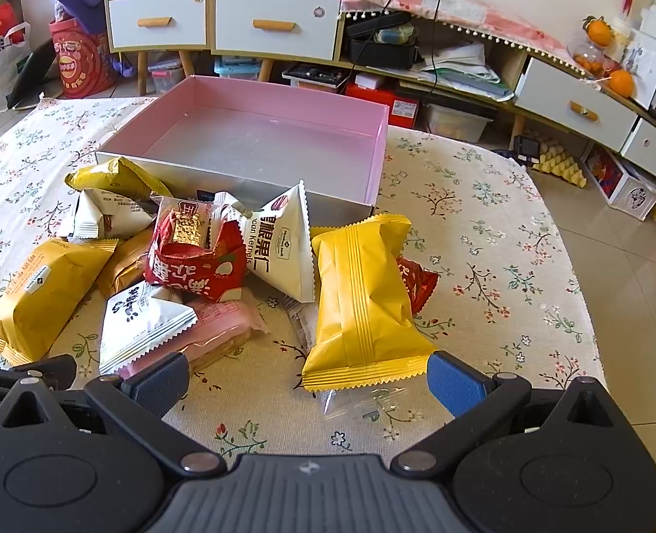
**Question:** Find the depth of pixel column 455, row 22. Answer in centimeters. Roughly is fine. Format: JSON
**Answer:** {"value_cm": 81}

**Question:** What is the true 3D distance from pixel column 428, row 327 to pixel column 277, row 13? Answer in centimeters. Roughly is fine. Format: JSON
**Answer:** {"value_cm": 98}

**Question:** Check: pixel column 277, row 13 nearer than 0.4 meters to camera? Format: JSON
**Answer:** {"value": false}

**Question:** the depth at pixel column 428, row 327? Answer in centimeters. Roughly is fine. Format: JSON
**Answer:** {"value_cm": 26}

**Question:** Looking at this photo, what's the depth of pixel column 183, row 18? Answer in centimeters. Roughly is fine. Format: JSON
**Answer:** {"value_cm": 86}

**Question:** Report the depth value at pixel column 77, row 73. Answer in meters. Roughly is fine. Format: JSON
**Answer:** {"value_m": 1.02}

